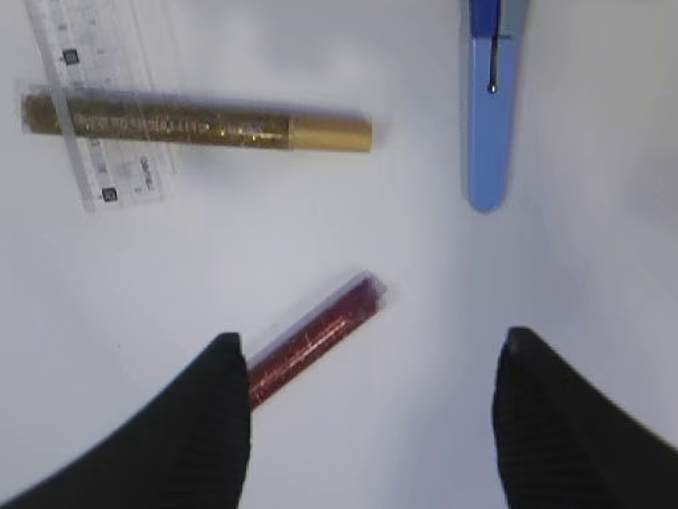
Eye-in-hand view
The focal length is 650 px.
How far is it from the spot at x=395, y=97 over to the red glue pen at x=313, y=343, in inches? About 4.2 inches
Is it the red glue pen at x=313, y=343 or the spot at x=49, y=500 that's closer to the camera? The spot at x=49, y=500
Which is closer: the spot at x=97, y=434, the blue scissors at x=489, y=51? The blue scissors at x=489, y=51
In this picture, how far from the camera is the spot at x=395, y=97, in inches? About 10.1 inches
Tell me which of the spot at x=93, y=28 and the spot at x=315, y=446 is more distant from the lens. The spot at x=315, y=446
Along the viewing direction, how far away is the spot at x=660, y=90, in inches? About 10.1 inches
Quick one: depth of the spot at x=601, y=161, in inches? About 10.4 inches
